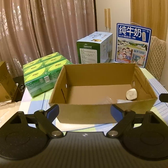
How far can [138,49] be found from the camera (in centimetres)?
51.9

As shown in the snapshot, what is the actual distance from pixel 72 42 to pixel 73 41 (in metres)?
0.032

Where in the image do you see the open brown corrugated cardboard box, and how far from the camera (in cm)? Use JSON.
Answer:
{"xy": [85, 114], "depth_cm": 28.1}

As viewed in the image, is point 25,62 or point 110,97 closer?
point 110,97

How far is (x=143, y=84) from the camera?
321mm

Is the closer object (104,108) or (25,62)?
(104,108)

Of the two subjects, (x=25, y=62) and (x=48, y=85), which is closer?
(x=48, y=85)

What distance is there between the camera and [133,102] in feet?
0.784

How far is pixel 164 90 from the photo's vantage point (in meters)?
0.406

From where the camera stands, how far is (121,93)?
1.423 ft

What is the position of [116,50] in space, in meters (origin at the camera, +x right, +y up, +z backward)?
(0.225, 0.228, -0.607)

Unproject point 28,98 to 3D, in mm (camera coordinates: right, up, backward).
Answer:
(-300, -77, -451)

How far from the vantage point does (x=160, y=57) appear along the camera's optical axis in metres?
0.670

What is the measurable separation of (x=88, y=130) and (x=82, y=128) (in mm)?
23

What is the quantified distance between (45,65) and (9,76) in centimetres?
81.5

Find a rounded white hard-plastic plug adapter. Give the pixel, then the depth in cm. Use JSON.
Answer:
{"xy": [131, 94], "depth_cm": 37.8}

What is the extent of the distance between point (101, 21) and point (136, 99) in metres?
1.039

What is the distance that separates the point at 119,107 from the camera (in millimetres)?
250

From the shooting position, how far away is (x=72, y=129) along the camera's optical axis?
0.325m
